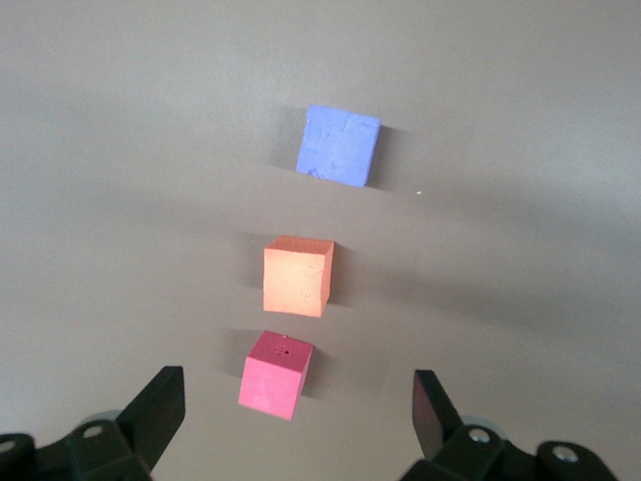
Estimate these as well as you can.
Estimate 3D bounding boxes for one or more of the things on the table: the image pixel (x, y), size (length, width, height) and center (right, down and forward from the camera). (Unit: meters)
- orange cube: [297, 271], [0.064, 0.061, 0.060], [-0.018, 0.031, 0.391] m
- pink cube: [275, 368], [0.064, 0.062, 0.058], [-0.046, 0.143, 0.424] m

